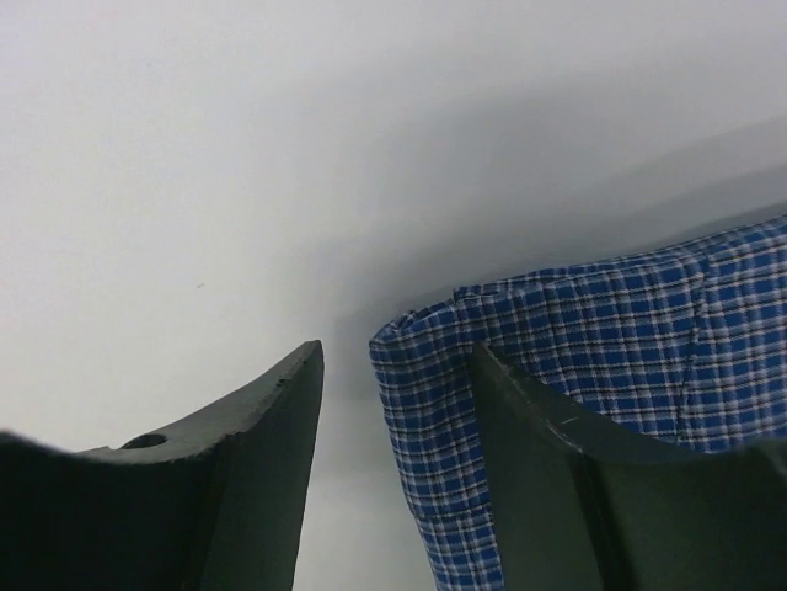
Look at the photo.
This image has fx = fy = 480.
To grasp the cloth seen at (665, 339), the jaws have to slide right.
